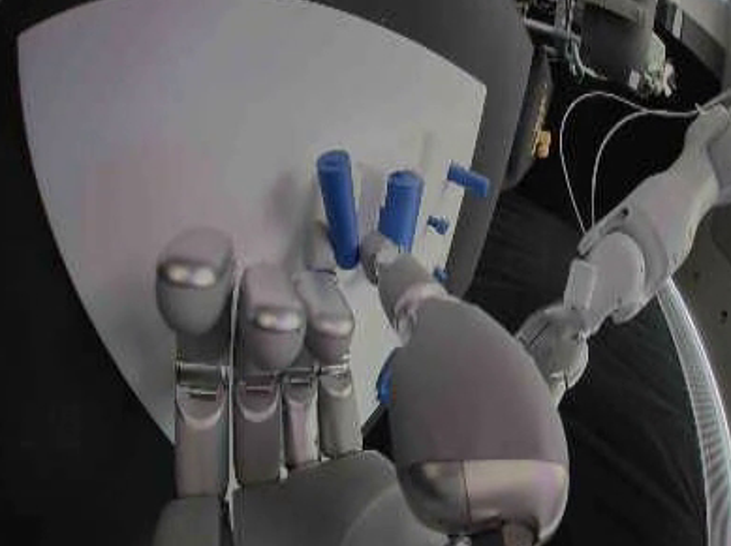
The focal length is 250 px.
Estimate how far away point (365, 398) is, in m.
0.329
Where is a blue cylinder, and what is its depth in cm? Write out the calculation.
Location: (399, 216)
Edge pixels: (384, 207), (418, 212)
Apparent size = √((418 - 384)² + (212 - 207)²) = 34 px
Actual size ≈ 2.2 cm
Depth = focal length · actual size / apparent size = 250 · 2.2 / 34 = 16.2 cm
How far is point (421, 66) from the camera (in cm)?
14.2
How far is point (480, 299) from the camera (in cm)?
124.4
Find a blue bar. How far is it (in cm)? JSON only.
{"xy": [461, 177], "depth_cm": 21.7}
